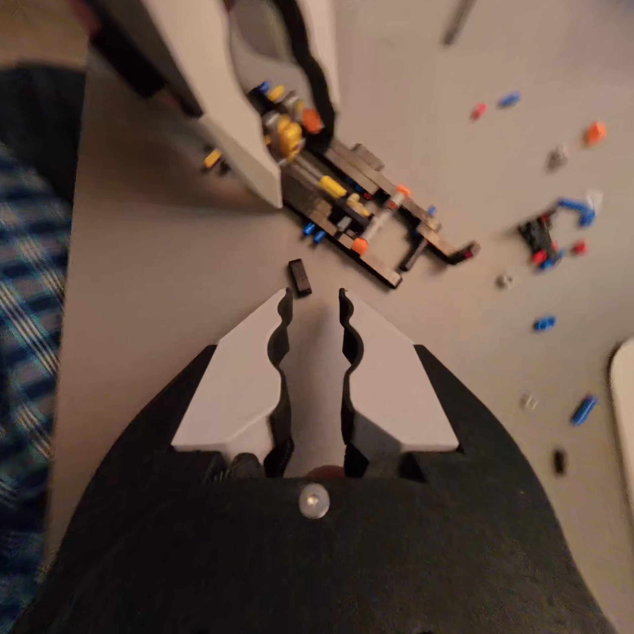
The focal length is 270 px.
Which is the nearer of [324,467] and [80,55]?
[324,467]

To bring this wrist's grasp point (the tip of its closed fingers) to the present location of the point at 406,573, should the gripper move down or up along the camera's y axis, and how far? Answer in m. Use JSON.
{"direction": "down", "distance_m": 0.055}

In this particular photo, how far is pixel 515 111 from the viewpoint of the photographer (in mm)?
211

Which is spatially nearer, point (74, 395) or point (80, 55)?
point (74, 395)

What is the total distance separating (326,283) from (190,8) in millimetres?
127

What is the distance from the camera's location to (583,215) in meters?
0.20

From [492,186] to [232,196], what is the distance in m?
0.19

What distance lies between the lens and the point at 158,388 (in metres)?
0.15

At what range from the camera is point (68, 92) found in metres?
0.18

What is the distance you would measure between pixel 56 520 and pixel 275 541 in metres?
0.17

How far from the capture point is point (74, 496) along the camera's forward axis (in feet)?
0.45

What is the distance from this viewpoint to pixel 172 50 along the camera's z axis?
0.308 ft

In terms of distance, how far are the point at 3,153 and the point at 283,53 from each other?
0.17m

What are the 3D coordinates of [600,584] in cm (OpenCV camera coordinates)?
(18.1, 17.1, 17.0)

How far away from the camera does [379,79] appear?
0.20m

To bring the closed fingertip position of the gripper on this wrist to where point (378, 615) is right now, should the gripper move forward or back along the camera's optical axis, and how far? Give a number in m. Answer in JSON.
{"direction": "back", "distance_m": 0.115}

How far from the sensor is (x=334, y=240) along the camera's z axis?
17.0 cm

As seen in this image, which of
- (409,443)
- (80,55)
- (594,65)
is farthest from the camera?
(80,55)

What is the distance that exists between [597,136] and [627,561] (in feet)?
1.01

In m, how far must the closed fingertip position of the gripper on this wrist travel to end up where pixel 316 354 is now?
0.04

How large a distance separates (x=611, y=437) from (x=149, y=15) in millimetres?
333

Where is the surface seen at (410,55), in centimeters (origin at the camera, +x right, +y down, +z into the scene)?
(7.1, -19.9, 20.3)

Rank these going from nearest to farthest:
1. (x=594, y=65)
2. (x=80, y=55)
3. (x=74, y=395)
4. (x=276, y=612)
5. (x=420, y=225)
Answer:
1. (x=276, y=612)
2. (x=74, y=395)
3. (x=420, y=225)
4. (x=594, y=65)
5. (x=80, y=55)

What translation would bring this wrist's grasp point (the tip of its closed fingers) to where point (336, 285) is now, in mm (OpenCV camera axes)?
(12, -6, 20)

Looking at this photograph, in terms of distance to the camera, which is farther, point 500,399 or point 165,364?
point 500,399

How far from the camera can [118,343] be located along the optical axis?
149 millimetres

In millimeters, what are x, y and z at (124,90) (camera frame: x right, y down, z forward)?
(-120, -141, 166)
